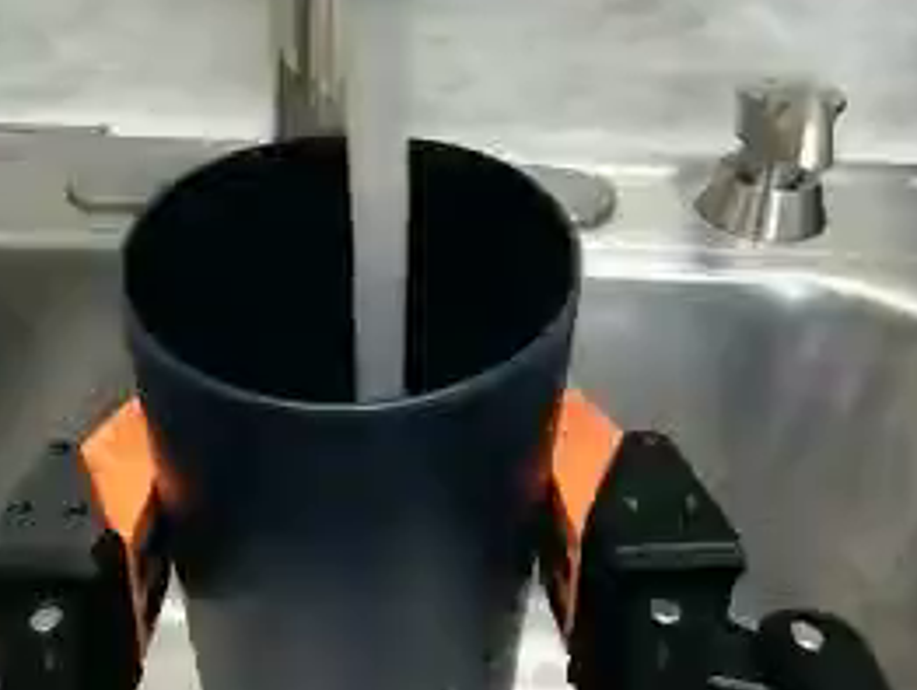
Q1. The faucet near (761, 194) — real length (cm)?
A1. 7.0

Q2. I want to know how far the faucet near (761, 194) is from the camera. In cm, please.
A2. 36.6

